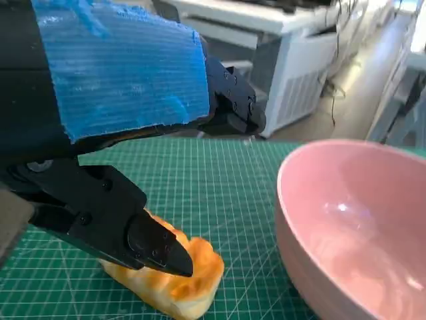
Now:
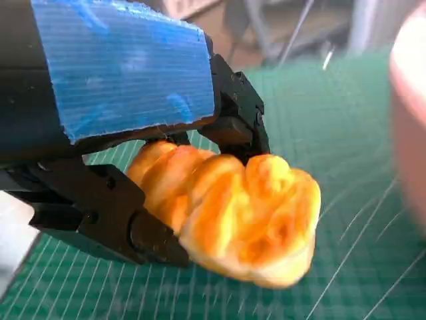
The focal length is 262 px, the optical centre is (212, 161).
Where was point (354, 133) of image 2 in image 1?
[257, 205]
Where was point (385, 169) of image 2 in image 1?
[272, 232]
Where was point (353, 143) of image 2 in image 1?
[256, 212]
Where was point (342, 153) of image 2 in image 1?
[249, 219]
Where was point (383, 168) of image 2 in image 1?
[272, 232]
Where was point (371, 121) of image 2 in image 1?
[268, 197]
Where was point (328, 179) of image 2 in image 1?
[239, 237]
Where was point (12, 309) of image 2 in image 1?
out of view
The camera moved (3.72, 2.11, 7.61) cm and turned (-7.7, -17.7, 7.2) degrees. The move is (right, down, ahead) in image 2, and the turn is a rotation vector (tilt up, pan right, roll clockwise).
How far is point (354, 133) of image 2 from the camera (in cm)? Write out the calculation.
Same point in image 1: (257, 205)
Lens distortion: small
With the camera's turn undone = (257, 205) rotated by (7.7, 17.7, -7.2) degrees = (350, 160)
Parallax in y = 160 − 133 = 27 px
Pixels from centre = 160 − 161 = -1 px
Depth = (focal length × move down − pixels from centre × move ahead) ÷ parallax = (262 × 2.11 − (-1) × 7.61) ÷ 27 = (552.82 − (-7.61)) ÷ 27 = 560.43 ÷ 27 = 20.8 cm
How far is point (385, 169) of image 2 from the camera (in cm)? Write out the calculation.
Same point in image 1: (272, 232)
Lens distortion: small
With the camera's turn undone = (272, 232) rotated by (7.7, 17.7, -7.2) degrees = (371, 188)
Parallax in y = 188 − 169 = 19 px
Pixels from centre = 188 − 161 = 27 px
Depth = (focal length × move down − pixels from centre × move ahead) ÷ parallax = (262 × 2.11 − 27 × 7.61) ÷ 19 = (552.82 − 205.47) ÷ 19 = 347.35 ÷ 19 = 18.3 cm
